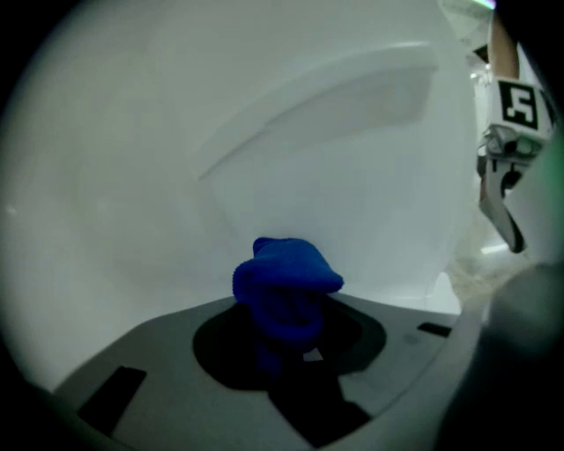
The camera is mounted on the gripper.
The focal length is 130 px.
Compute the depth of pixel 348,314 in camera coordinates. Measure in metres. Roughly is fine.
around 0.06 metres
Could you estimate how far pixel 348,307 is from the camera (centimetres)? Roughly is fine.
around 6 centimetres
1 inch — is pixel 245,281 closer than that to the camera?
no
